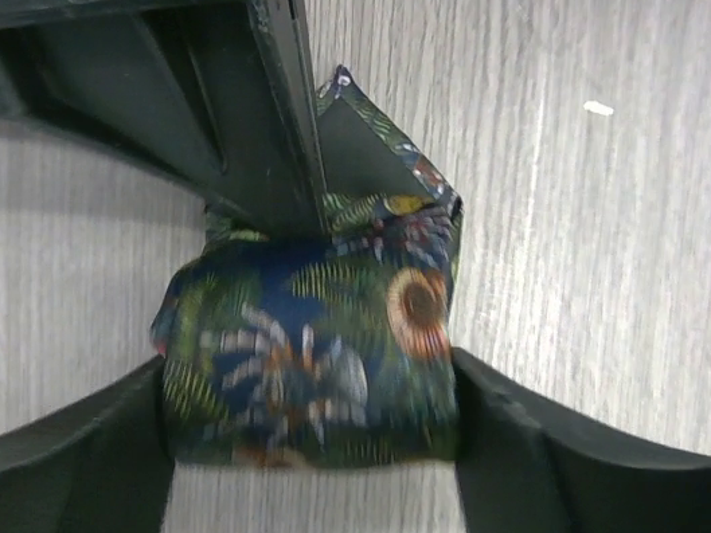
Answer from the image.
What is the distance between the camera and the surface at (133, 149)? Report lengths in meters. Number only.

0.12

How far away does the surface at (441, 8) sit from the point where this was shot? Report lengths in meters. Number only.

0.17

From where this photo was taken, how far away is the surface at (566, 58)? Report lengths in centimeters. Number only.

17

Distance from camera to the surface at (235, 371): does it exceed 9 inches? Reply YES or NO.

NO

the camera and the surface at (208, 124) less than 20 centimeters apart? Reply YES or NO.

YES

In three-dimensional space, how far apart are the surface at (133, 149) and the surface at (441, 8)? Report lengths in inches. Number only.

4

